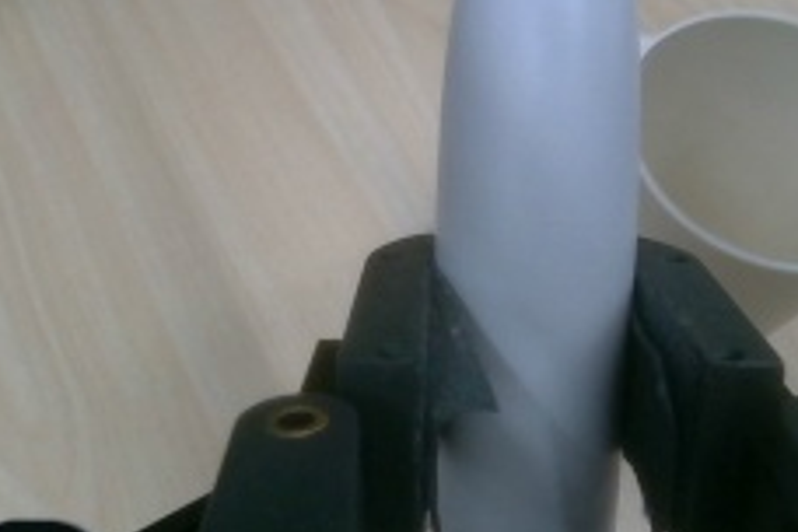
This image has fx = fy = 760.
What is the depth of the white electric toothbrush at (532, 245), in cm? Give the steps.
True span ≈ 2.4 cm
Edges: (435, 241), (634, 250)
Span in the image = √((634 − 435)² + (250 − 241)²) = 199 px
Depth = focal length × true span / span in the image = 760 × 2.4 / 199 = 9.2 cm
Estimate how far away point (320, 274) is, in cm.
26.3
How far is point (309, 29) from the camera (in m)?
0.310
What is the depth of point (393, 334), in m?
0.077
